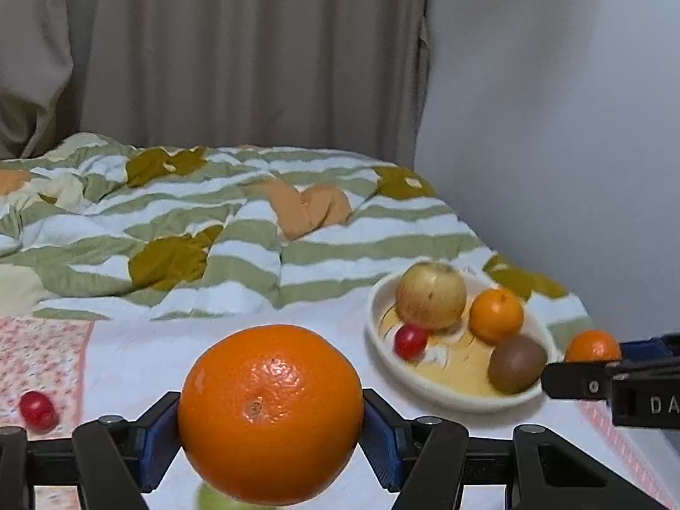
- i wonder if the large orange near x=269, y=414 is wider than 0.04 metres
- Yes.
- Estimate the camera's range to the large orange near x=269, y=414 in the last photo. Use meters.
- Approximately 0.120 metres.
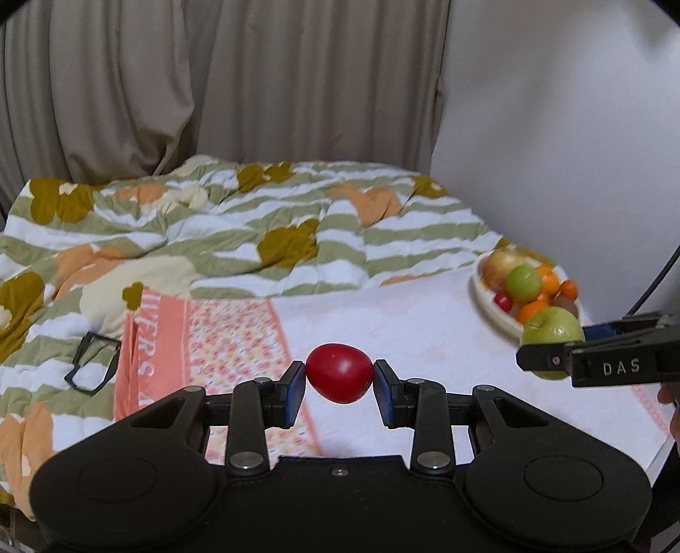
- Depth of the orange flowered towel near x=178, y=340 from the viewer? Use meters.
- Approximately 0.325 metres.
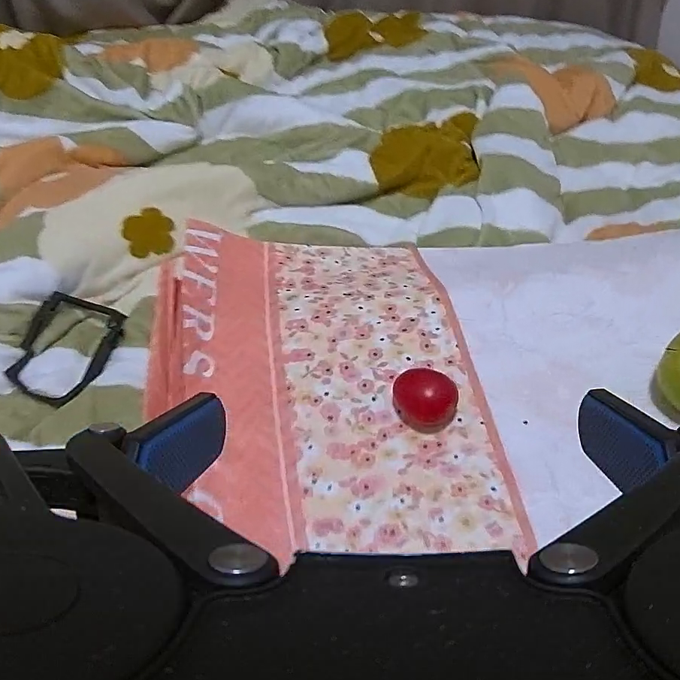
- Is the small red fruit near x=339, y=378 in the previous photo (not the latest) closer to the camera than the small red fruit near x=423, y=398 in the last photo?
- Yes.
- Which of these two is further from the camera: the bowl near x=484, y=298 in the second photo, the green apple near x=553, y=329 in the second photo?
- The bowl.
